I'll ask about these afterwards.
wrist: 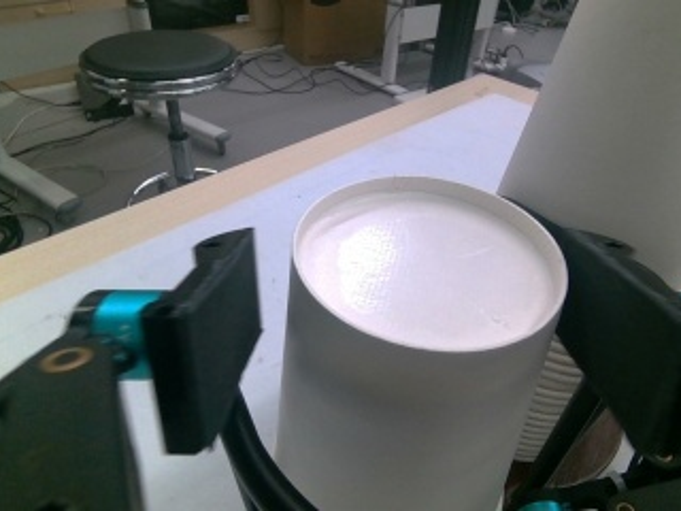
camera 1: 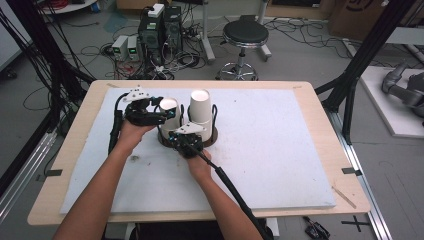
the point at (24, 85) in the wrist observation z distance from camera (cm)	197.5
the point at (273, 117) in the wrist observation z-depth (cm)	198.1
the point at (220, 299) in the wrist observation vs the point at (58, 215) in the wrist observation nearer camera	point at (220, 299) in the wrist observation
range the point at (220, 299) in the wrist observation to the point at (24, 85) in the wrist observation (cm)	239.1
